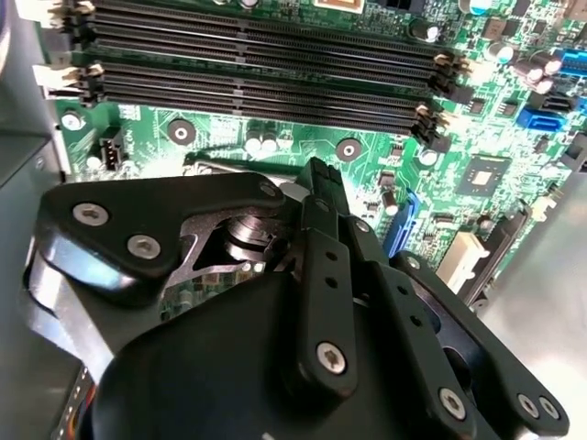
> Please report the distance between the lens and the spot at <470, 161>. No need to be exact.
18 centimetres
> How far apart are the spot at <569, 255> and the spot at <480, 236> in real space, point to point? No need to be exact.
5 centimetres
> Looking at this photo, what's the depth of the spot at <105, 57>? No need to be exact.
13 centimetres
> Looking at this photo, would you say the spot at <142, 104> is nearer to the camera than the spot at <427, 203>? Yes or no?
yes
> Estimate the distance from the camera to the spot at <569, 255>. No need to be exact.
20 centimetres
